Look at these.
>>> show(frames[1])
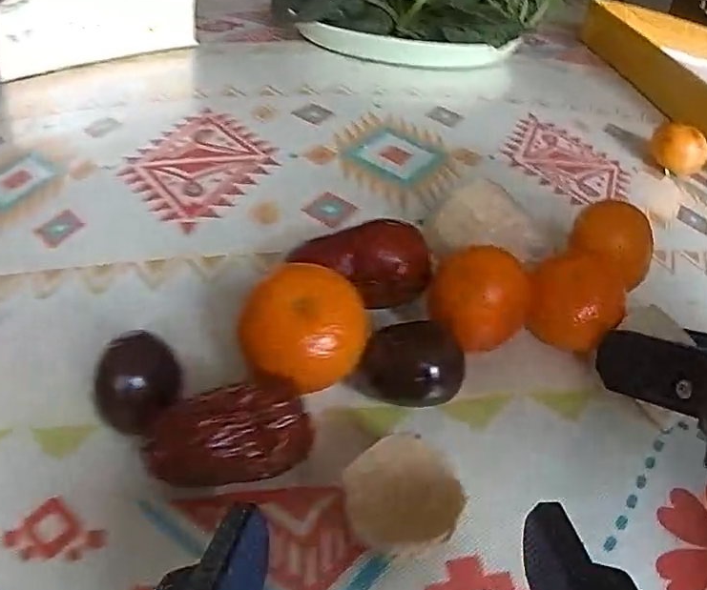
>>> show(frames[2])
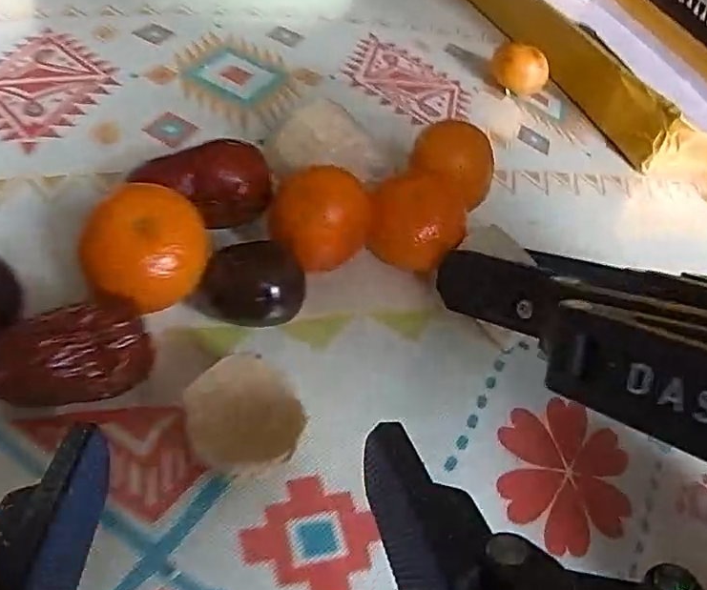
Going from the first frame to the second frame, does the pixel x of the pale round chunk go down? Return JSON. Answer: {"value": "yes"}
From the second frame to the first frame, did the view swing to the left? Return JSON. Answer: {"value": "yes"}
